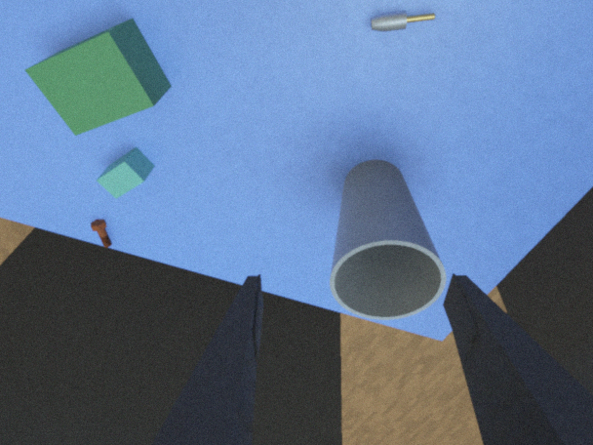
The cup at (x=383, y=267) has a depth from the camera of 30.2 cm.
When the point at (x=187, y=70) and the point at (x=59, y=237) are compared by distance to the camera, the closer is the point at (x=187, y=70).
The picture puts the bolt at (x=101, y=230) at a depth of 38.2 cm.
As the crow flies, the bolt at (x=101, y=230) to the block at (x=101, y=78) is 16.8 cm.
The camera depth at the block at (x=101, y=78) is 26.0 cm.
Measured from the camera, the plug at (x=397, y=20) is 25.0 cm away.
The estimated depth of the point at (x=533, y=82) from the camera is 27.7 cm.
